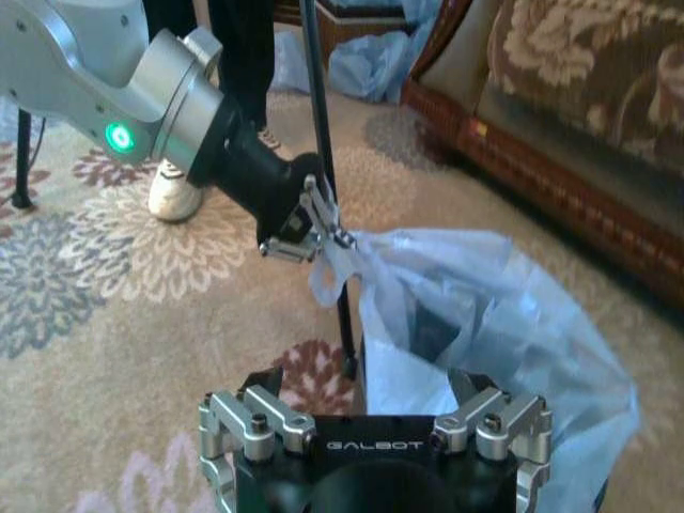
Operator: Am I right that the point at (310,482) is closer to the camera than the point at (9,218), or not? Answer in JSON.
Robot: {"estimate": true}
